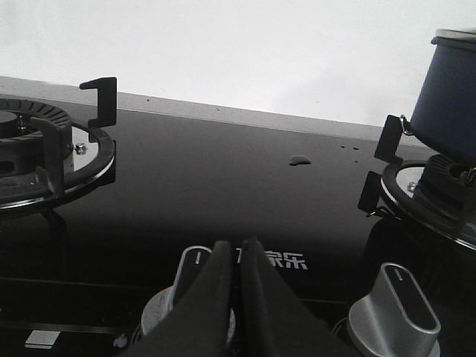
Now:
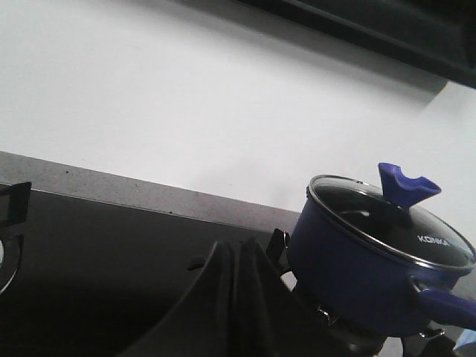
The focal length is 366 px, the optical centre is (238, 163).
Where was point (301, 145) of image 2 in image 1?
[396, 44]
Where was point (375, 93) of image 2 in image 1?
out of view
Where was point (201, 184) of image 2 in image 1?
[284, 104]
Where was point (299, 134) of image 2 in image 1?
[393, 30]
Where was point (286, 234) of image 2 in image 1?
[403, 118]
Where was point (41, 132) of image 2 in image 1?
[119, 61]
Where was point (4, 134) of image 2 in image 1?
[84, 67]
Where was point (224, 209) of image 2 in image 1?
[315, 126]
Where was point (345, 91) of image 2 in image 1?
out of view
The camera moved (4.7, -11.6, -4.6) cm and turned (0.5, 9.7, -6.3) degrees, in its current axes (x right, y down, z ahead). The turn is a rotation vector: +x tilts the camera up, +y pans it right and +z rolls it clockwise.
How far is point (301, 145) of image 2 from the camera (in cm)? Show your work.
In image 1: (396, 44)
Lens distortion: small
With the camera's turn undone = (396, 44) rotated by (-0.5, -9.7, 6.3) degrees = (338, 68)
Parallax in y = 68 − 145 = -77 px
Pixels from centre = 68 − 163 = -95 px
Depth = (focal length × move down − pixels from centre × move ahead) ÷ parallax = (366 × (-11.6) − (-95) × (-4.6)) ÷ (-77) = (-4245.6 − 437) ÷ (-77) = -4682.6 ÷ (-77) = 60.8 cm
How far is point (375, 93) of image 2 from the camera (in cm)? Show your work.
In image 1: out of view, so can't triangulate
Estimated depth ≈ 61.1 cm
